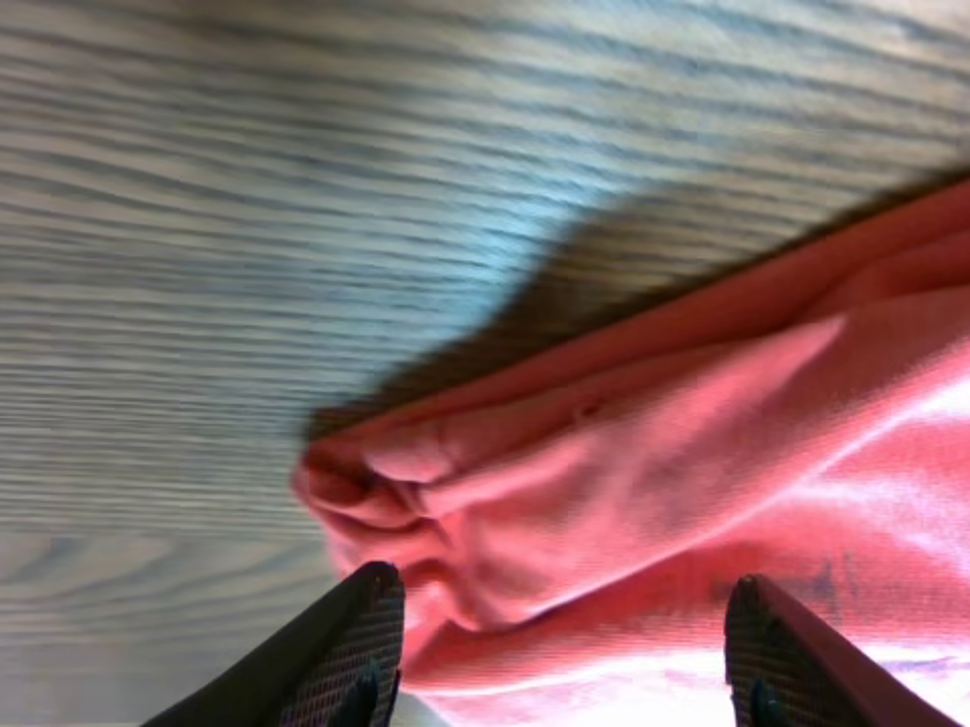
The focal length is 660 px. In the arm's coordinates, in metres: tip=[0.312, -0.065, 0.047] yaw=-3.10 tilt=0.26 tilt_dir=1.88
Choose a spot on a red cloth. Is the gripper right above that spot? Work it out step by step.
Red cloth: at (898, 425)
Spot straight below the gripper: (548, 353)
Error right in the picture: about 0.070 m
Error up in the picture: about -0.007 m
Picture right, in the arm's axes = (cos(yaw), sin(yaw)) = (cos(-3.10), sin(-3.10)) = (-0.999, -0.042)
Picture up, in the arm's axes = (-sin(yaw), cos(yaw)) = (0.042, -0.999)
Move = error right * picture right + error up * picture up = 0.070 * (-0.999, -0.042) + (-0.007) * (0.042, -0.999) = (-0.070, 0.004) m
Goal = tip + move = (0.312, -0.065) + (-0.070, 0.004) = (0.242, -0.061) m
Distance to move = sqrt((-0.070)^2 + 0.004^2) = 0.070 m
Lined up (within 0.02 m)? 0.070 >= 0.02, so no
